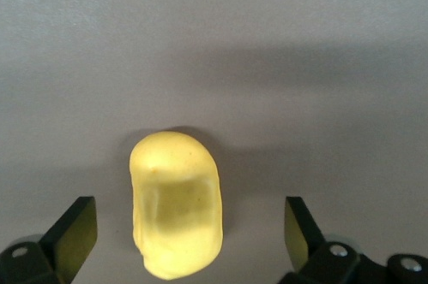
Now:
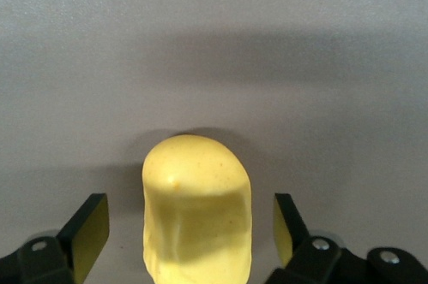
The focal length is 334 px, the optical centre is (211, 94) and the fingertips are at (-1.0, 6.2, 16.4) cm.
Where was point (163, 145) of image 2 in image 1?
[145, 140]
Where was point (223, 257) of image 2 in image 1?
[195, 229]
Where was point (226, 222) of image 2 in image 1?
[196, 200]
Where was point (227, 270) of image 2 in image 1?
[199, 240]
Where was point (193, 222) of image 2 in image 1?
[169, 201]
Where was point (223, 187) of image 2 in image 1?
[191, 171]
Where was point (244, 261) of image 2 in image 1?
[213, 233]
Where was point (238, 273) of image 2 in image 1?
[208, 243]
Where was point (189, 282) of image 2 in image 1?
[167, 250]
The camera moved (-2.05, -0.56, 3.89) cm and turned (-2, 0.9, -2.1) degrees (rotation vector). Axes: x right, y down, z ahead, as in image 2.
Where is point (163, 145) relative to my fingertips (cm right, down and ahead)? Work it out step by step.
In image 1: (145, 140)
Lens distortion: small
With the camera's turn undone = (145, 140) rotated by (2, -0.9, 2.1) degrees = (138, 126)
Disparity in x = 138 − 163 = -25 px
Pixels from centre = 138 − 211 = -73 px
Depth = (focal length × move right − pixels from centre × move ahead) ÷ disparity = (334 × (-2.05) − (-73) × 3.89) ÷ (-25) = (-684.7 − (-283.97)) ÷ (-25) = -400.73 ÷ (-25) = 16.0 cm
Right of the camera = (x − centre x) × depth ÷ focal length = (163 − 211) × 16.0 ÷ 334 = -2.3 cm
Down from the camera = (y − centre y) × depth ÷ focal length = (145 − 94) × 16.0 ÷ 334 = 2.4 cm
From the fingertips = (right, down, depth) − fingertips = (-2.3, 2.4, 16.0) − (-1.0, 6.2, 16.4) = (-1.3, -3.8, -0.4) cm
Between the fingers? no
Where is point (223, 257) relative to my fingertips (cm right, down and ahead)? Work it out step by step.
In image 1: (195, 229)
Lens distortion: small
With the camera's turn undone = (195, 229) rotated by (2, -0.9, 2.1) degrees = (185, 215)
Disparity in y = 215 − 257 = -42 px
Pixels from centre = 215 − 94 = 121 px
Depth = (focal length × move down − pixels from centre × move ahead) ÷ disparity = (334 × (-0.56) − 121 × 3.89) ÷ (-42) = (-187.04 − 470.69) ÷ (-42) = -657.73 ÷ (-42) = 15.7 cm
Right of the camera = (x − centre x) × depth ÷ focal length = (223 − 211) × 15.7 ÷ 334 = 0.6 cm
Down from the camera = (y − centre y) × depth ÷ focal length = (257 − 94) × 15.7 ÷ 334 = 7.7 cm
From the fingertips = (right, down, depth) − fingertips = (0.6, 7.7, 15.7) − (-1.0, 6.2, 16.4) = (1.6, 1.5, -0.7) cm
Between the fingers? maybe
